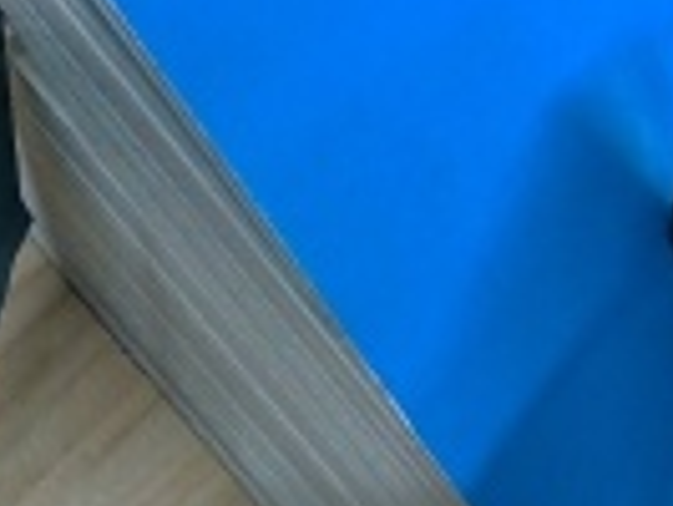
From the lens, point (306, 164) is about 9 cm away.
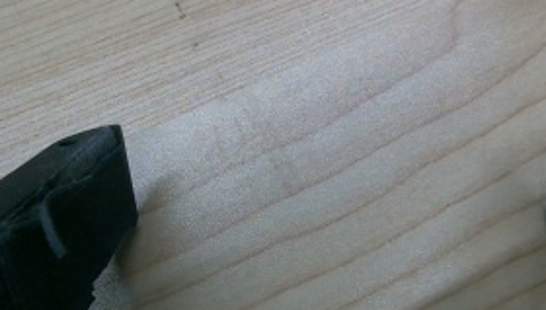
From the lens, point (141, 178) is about 11 cm away.
